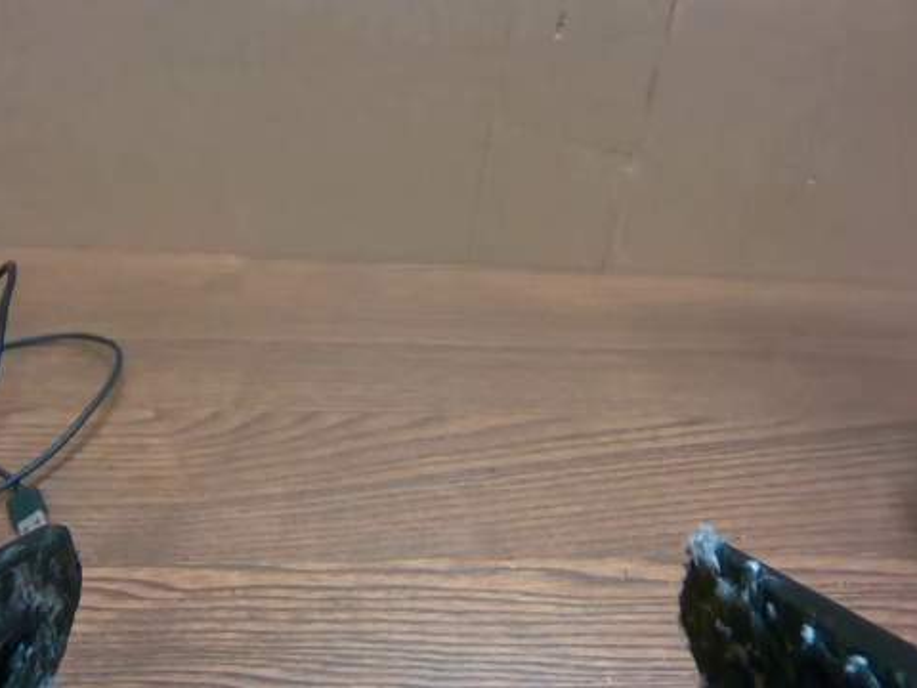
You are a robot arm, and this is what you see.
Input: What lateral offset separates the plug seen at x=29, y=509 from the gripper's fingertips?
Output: left: 17.4 cm
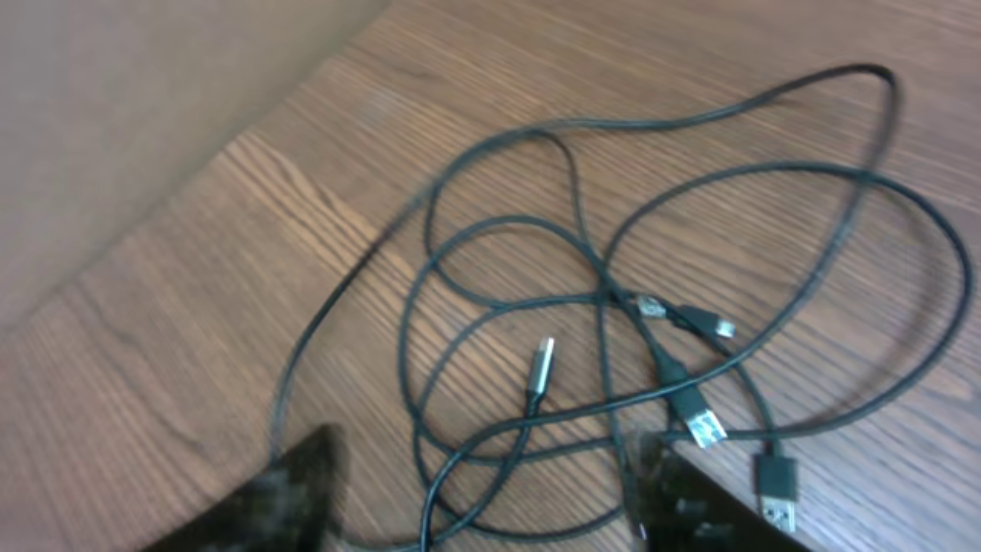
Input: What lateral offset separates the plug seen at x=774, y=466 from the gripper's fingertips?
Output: right: 12.6 cm
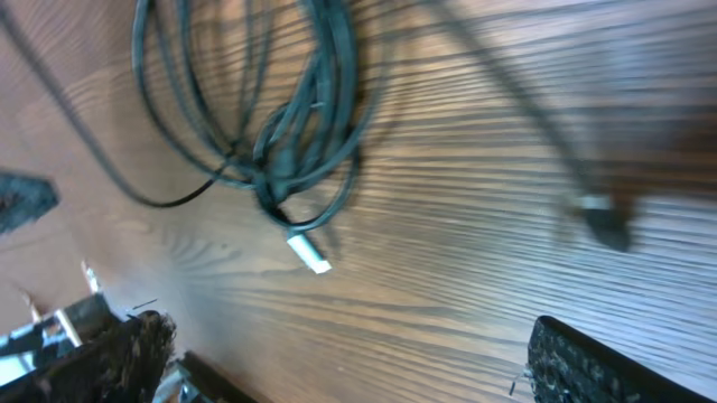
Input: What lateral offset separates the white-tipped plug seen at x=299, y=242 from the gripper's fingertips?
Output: left: 3.3 cm
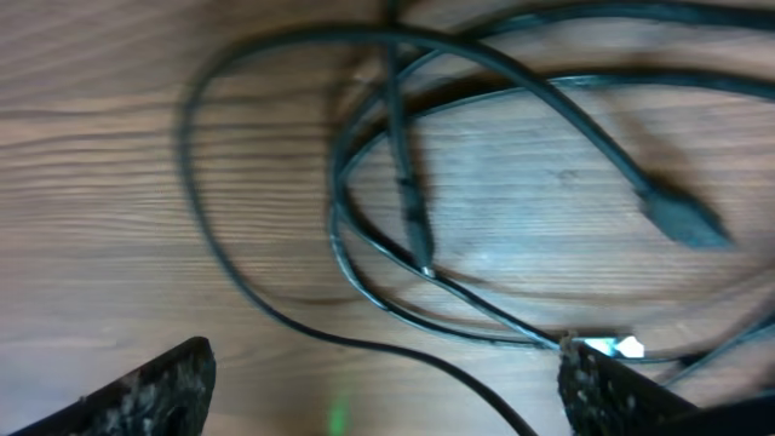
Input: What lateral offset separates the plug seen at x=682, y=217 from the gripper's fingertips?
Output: right: 9.9 cm
